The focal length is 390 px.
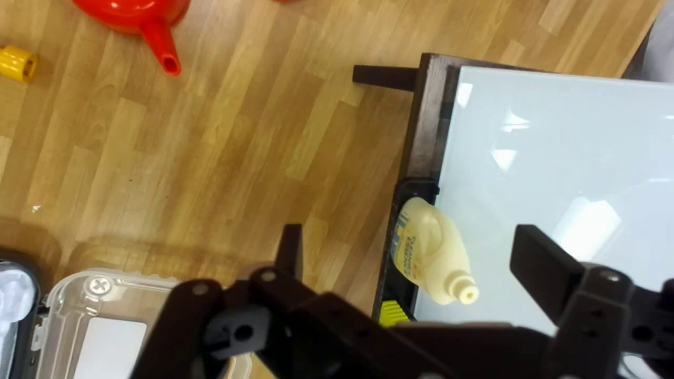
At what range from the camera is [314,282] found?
543mm

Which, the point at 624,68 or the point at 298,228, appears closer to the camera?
the point at 298,228

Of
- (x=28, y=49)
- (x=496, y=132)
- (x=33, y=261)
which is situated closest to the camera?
(x=496, y=132)

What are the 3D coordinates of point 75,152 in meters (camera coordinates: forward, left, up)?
(0.404, 0.274, 0.041)

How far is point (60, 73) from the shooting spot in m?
0.38

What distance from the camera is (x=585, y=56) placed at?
53.2 cm

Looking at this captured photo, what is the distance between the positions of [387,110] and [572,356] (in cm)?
43.1

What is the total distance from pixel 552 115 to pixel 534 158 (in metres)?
0.03

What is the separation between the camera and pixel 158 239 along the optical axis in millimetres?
461

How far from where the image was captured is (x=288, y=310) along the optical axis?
96mm

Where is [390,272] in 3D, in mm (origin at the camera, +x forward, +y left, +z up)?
(325, -45, -68)

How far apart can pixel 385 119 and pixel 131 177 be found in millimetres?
304

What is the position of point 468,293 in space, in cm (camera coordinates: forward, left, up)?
(23.4, -7.9, -6.2)

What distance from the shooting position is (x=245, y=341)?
0.12 meters

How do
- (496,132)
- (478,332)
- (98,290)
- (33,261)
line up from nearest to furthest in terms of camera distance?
(478,332), (496,132), (33,261), (98,290)

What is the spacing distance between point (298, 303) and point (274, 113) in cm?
37.5

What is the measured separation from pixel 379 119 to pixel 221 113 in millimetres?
190

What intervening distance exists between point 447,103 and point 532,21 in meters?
0.30

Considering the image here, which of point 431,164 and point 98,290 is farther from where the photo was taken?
point 98,290

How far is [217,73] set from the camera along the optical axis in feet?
1.37

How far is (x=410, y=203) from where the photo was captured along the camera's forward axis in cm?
29.5

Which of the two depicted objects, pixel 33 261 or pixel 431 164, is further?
pixel 33 261

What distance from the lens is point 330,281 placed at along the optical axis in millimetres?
549
